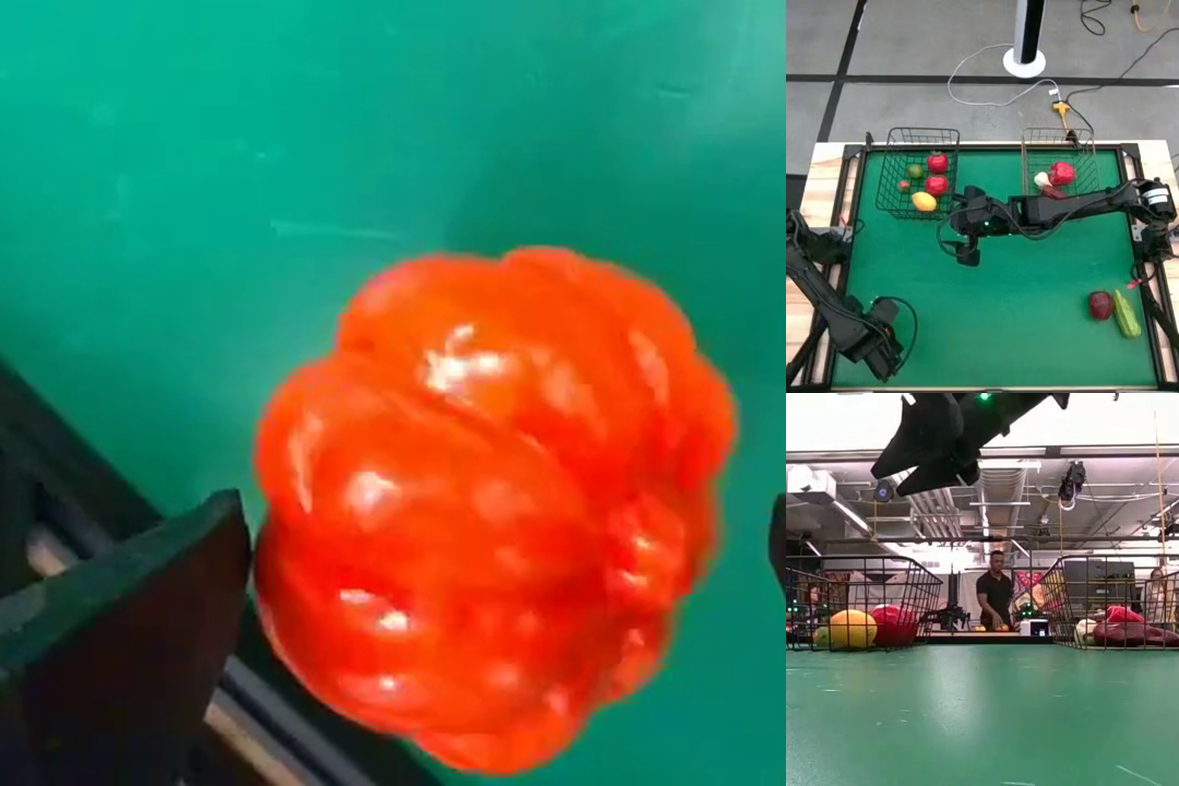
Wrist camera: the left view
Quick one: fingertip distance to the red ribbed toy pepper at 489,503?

0.021 meters

